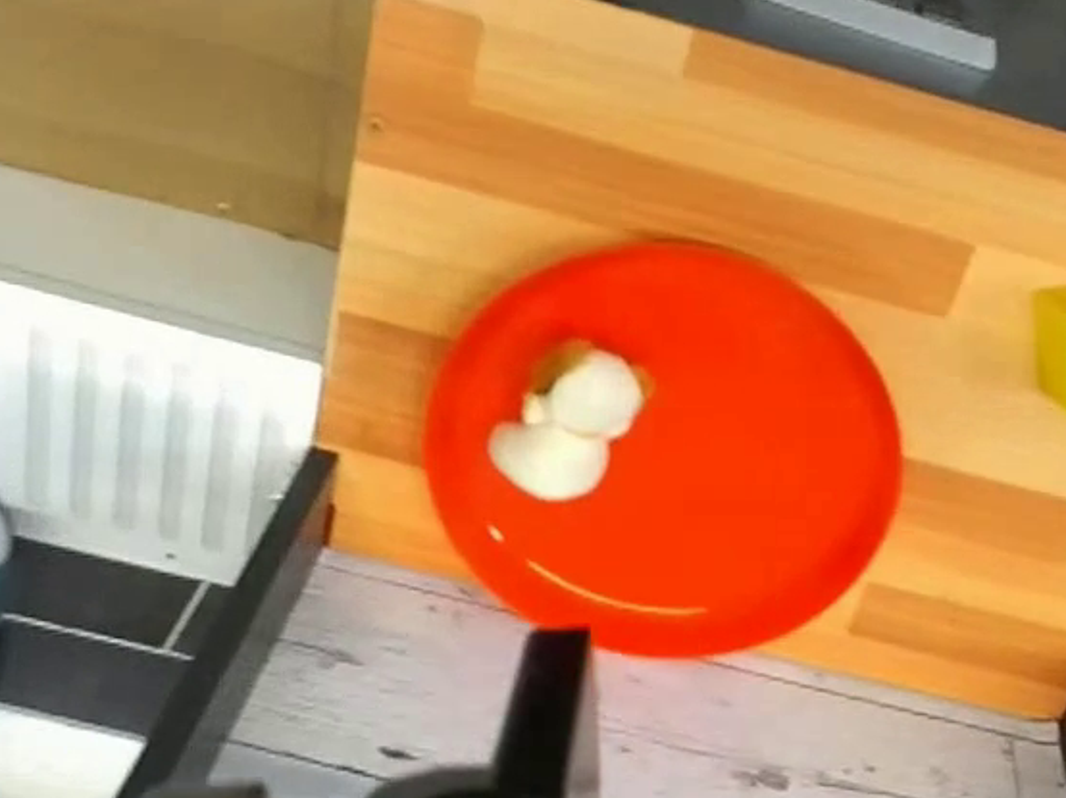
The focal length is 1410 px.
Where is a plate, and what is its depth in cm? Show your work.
Pixel: (745, 458)
Edge pixels: (433, 508), (890, 394)
Apparent size = √((890 - 433)² + (508 - 394)²) = 471 px
True size ≈ 18.6 cm
Distance from the camera = focal length × true size / apparent size = 1410 × 18.6 / 471 = 55.7 cm
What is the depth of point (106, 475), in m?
0.58
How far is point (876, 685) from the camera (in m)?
0.63
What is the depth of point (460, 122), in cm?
49.7
